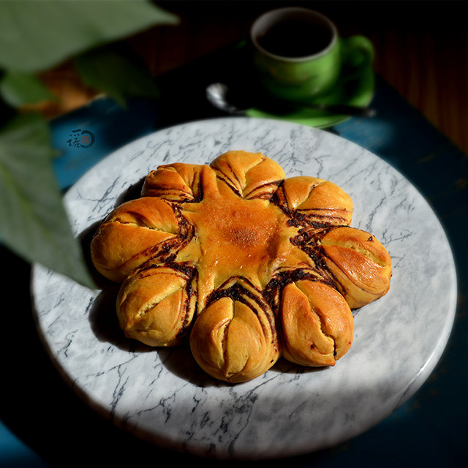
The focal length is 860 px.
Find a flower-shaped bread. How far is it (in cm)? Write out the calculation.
Position in the image: (240, 265)
Opposite edges: (91, 245), (389, 287)
Span in pixels = √((389 - 91)² + (287 - 245)²) = 301 px
Actual span ≈ 21.3 cm
Distance from the camera = focal length × actual span / span in pixels = 860 × 21.3 / 301 = 60.9 cm
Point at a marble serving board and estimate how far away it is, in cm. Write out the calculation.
Position in the image: (286, 387)
Opposite edges: (43, 340), (455, 281)
Span in pixels = √((455 - 43)² + (340 - 281)²) = 416 px
Actual span ≈ 29.9 cm
Distance from the camera = focal length × actual span / span in pixels = 860 × 29.9 / 416 = 61.8 cm
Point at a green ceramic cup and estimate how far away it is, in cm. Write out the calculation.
Position in the image: (301, 53)
Opposite edges: (253, 50), (371, 55)
Span in pixels = √((371 - 253)² + (55 - 50)²) = 118 px
Actual span ≈ 10.8 cm
Distance from the camera = focal length × actual span / span in pixels = 860 × 10.8 / 118 = 78.7 cm
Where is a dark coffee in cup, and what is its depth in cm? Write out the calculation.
Position in the image: (295, 38)
Opposite edges: (257, 40), (333, 36)
Span in pixels = √((333 - 257)² + (40 - 36)²) = 76 px
Actual span ≈ 7.0 cm
Distance from the camera = focal length × actual span / span in pixels = 860 × 7.0 / 76 = 79.2 cm
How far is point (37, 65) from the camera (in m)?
0.34
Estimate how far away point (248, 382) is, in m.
0.60
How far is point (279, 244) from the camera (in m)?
0.61
